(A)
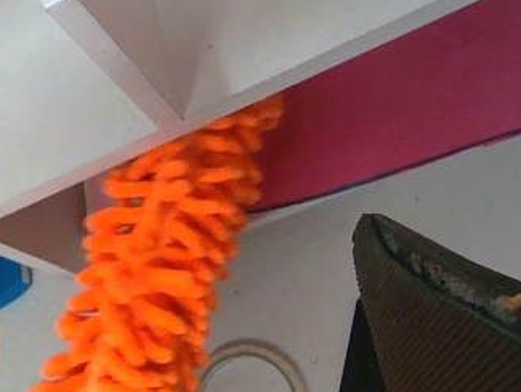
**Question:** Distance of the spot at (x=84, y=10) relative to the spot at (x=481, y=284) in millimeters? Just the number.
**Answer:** 147

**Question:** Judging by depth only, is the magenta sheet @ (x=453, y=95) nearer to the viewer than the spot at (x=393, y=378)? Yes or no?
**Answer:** No.

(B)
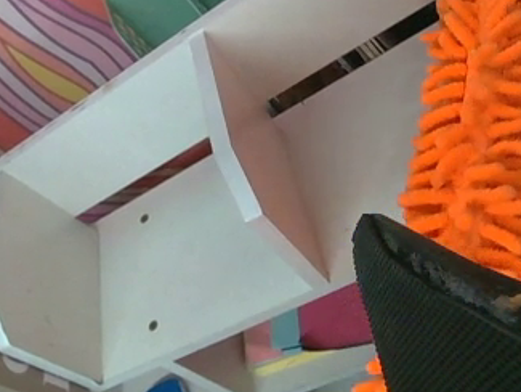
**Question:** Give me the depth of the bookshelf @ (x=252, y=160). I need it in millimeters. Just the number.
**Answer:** 363

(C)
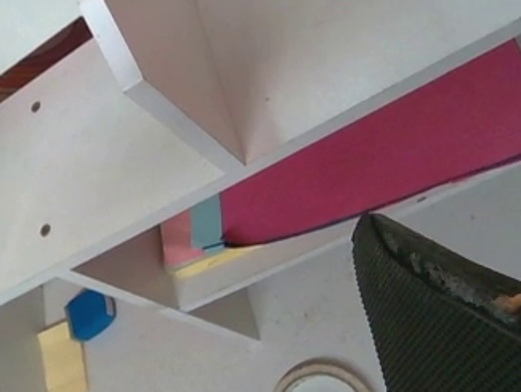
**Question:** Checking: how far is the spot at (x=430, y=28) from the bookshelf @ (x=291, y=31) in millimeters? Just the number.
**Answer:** 70

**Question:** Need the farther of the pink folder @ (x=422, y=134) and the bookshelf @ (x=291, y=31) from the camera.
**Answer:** pink folder

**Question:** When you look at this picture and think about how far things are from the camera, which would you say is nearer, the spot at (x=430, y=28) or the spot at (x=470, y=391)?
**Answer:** spot at (x=470, y=391)

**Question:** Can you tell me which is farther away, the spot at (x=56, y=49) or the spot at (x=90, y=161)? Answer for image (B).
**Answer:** spot at (x=56, y=49)

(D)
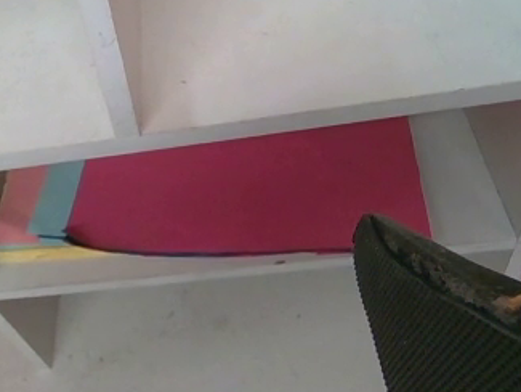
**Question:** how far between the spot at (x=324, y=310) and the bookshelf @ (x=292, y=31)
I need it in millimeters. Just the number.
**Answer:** 249

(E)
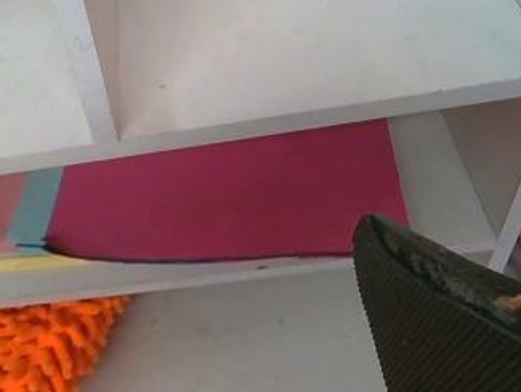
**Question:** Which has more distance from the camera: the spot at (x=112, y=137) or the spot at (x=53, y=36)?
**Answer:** spot at (x=53, y=36)

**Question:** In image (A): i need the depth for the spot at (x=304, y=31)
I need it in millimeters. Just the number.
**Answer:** 258

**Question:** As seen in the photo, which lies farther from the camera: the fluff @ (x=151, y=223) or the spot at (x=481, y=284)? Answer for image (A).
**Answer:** fluff @ (x=151, y=223)

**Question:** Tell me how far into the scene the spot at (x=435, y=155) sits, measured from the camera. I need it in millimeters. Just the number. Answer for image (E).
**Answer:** 411

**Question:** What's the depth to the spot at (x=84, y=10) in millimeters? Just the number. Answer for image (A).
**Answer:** 195

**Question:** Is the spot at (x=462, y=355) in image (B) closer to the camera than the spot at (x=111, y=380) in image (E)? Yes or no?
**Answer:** Yes.

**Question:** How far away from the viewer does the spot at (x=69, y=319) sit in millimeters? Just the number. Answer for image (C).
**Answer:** 637

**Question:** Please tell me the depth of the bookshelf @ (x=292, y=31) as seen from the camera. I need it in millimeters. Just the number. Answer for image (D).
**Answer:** 299

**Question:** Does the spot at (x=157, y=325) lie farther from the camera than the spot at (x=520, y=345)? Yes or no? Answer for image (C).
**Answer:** Yes.

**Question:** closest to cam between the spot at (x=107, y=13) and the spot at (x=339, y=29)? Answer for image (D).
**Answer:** spot at (x=107, y=13)

